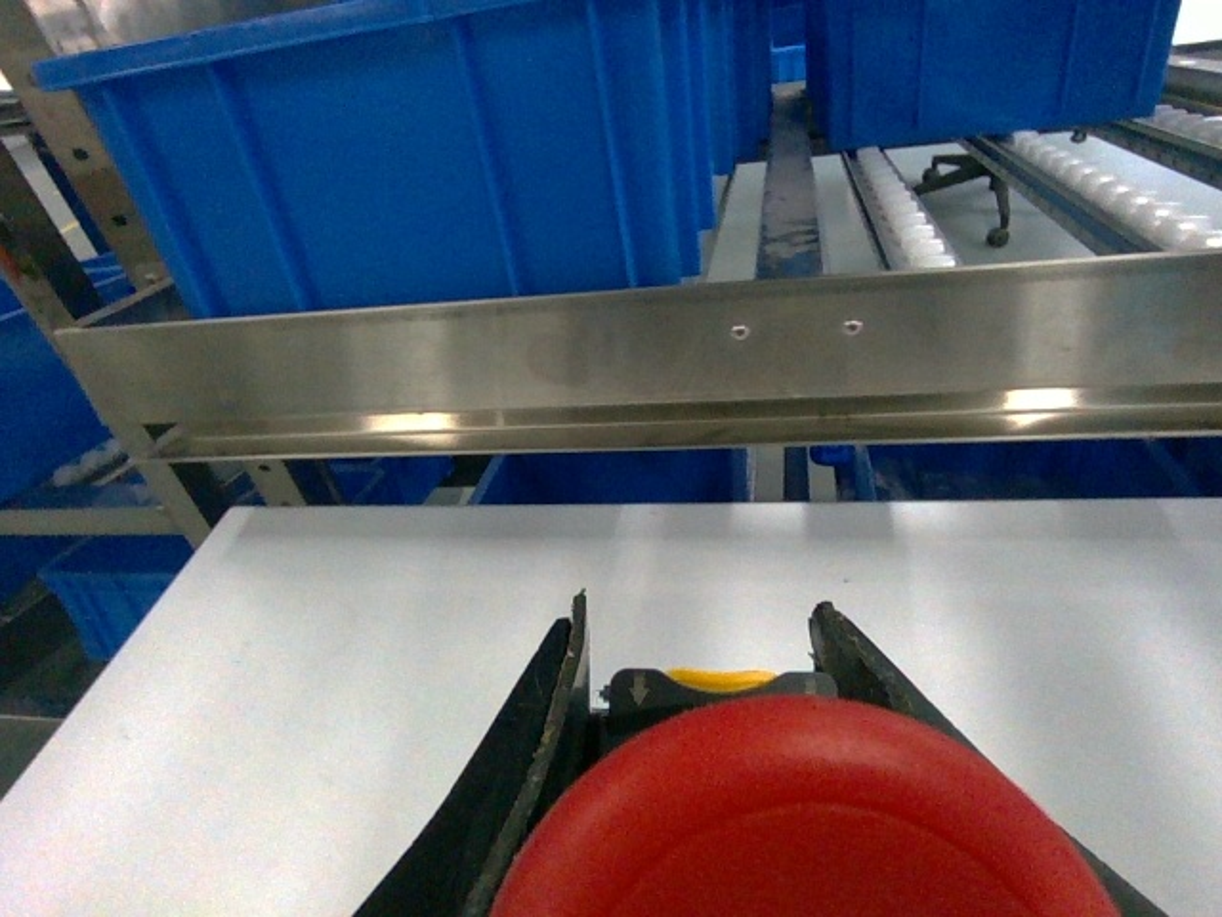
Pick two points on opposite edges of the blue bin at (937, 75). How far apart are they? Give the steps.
Physical size: about 33.8 cm
Edges: (808, 75), (1163, 75)
Size in pixels = 1163 - 808 = 355 px
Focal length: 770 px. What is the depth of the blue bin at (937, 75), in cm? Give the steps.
Distance = focal length * physical size / size in pixels = 770 * 33.8 / 355 = 73.3 cm
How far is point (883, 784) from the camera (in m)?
0.069
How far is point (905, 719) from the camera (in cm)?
7.3
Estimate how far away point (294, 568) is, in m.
0.555
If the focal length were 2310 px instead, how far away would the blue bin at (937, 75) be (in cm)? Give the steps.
Distance = focal length * physical size / size in pixels = 2310 * 33.8 / 355 = 219.9 cm
